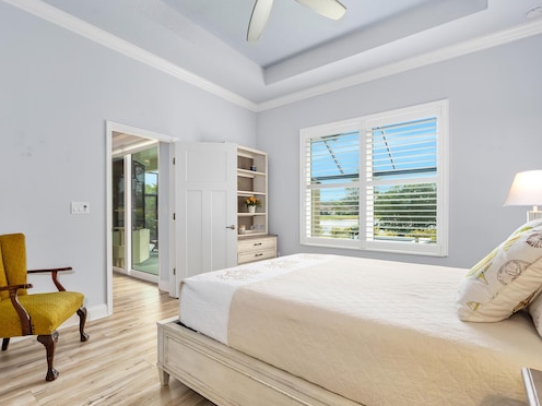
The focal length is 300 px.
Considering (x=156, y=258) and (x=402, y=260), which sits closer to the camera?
(x=402, y=260)

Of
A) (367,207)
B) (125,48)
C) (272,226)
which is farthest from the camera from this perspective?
(272,226)

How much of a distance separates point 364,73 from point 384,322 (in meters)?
3.48

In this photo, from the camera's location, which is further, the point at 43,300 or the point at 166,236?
the point at 166,236

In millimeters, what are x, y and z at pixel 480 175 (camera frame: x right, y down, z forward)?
(2127, -279, 3257)

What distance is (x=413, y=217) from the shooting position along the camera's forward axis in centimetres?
362

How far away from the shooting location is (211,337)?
164 cm

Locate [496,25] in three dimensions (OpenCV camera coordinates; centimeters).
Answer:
(209, -166, 303)

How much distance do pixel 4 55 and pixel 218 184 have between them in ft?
7.79

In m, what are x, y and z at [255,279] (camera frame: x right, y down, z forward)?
(-0.11, 0.48, 1.85)

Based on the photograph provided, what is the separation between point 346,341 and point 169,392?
1241 mm

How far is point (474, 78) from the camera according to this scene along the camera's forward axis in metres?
3.30

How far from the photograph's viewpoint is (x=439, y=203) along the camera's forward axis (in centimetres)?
346

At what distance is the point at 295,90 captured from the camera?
4395mm

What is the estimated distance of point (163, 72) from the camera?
359 centimetres

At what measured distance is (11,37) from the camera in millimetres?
2366

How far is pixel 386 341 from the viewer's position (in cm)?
114

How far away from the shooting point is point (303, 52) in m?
3.82

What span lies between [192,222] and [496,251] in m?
3.09

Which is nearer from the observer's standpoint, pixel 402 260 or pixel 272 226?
pixel 402 260

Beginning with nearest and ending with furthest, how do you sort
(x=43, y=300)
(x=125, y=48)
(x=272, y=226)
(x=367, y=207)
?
(x=43, y=300) → (x=125, y=48) → (x=367, y=207) → (x=272, y=226)

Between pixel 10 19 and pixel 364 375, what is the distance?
11.7ft

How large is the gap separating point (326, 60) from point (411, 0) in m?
0.98
